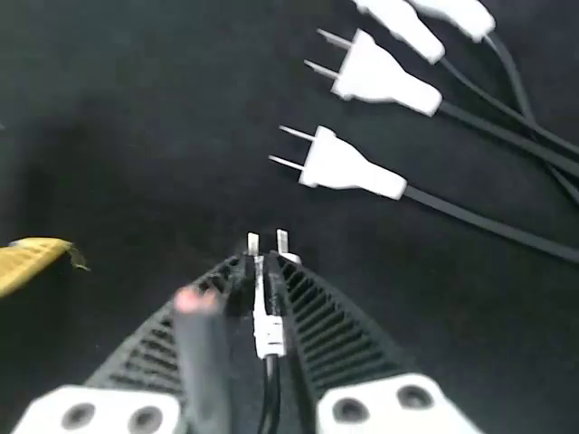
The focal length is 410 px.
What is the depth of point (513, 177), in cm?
16.6
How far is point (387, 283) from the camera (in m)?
0.170
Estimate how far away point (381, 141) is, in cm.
16.7
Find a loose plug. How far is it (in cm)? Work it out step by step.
Pixel: (348, 166)
Endpoints: (325, 186), (351, 146)
Size in the image = sqrt((351 - 325)**2 + (186 - 146)**2) = 48 px
Real size ~ 2.0 cm
Distance = focal length * real size / size in the image = 410 * 2.0 / 48 = 17.1 cm
